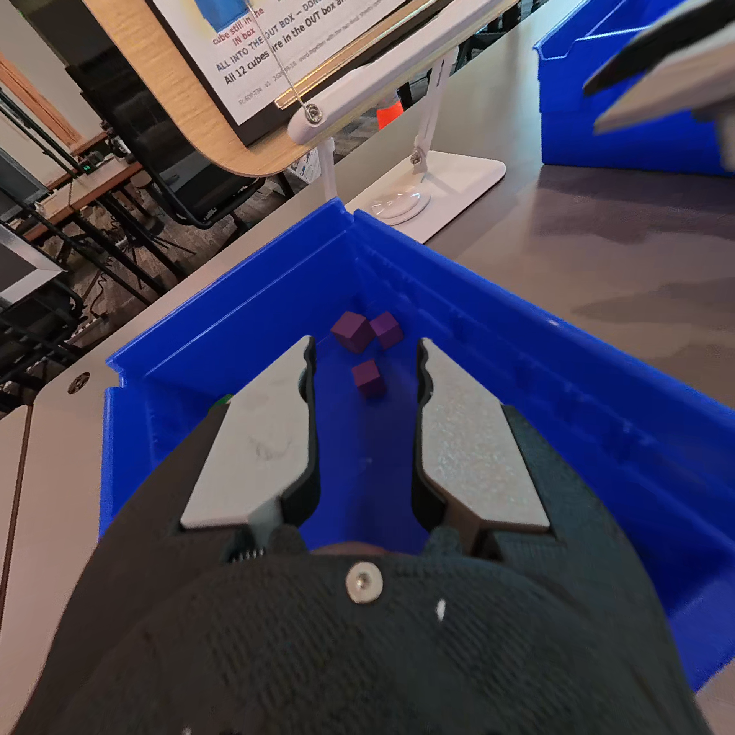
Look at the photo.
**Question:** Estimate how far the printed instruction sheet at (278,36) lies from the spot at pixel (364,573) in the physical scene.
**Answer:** 30.2 centimeters

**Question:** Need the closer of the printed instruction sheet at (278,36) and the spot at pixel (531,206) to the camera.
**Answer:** the printed instruction sheet at (278,36)

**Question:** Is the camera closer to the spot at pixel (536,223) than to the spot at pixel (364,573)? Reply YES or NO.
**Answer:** NO

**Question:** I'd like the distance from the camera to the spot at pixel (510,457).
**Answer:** 7.6 centimeters

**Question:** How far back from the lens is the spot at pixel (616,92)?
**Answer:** 25.1 centimeters

